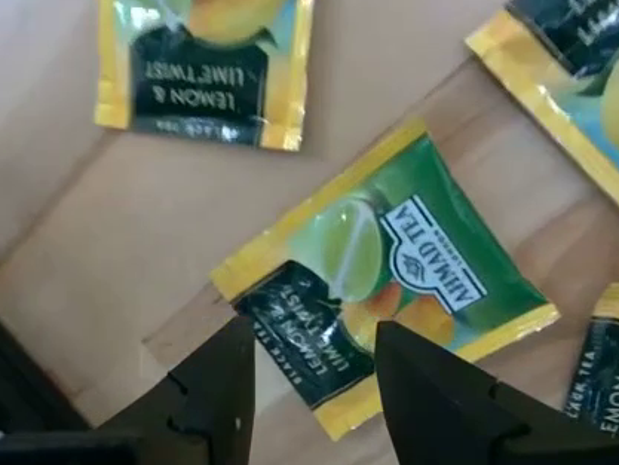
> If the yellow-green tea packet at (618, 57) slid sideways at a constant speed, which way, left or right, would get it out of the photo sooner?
Right
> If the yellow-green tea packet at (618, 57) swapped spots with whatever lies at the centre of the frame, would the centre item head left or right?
Right
